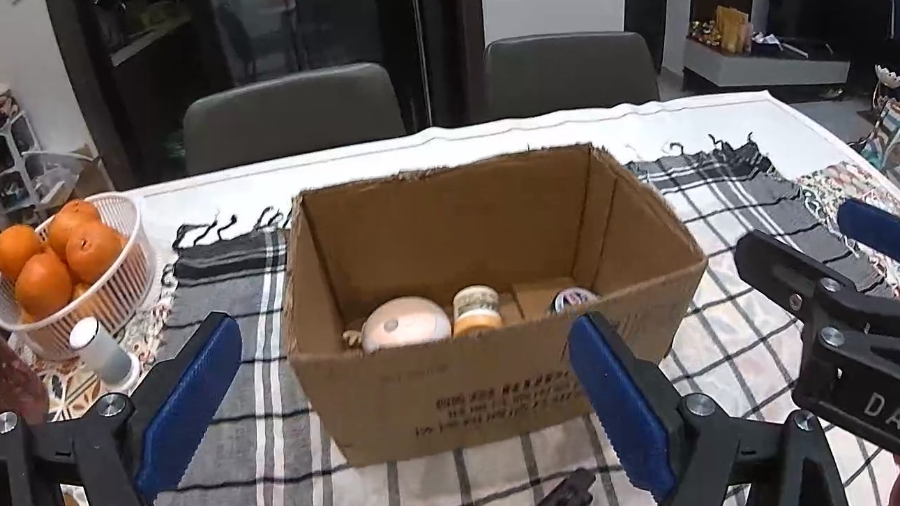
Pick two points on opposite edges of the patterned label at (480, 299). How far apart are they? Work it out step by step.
True span ≈ 3.8 cm
Edges: (453, 306), (498, 295)
Span in pixels = sqrt((498 - 453)^2 + (306 - 295)^2) = 46 px
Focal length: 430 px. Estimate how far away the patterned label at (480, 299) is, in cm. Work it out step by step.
Depth = focal length * true span / span in pixels = 430 * 3.8 / 46 = 35.5 cm
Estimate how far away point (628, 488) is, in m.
0.220
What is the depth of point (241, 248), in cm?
49.5
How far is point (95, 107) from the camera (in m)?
1.355
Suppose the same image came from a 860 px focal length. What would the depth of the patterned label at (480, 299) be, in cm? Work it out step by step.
Depth = focal length * true span / span in pixels = 860 * 3.8 / 46 = 71.0 cm
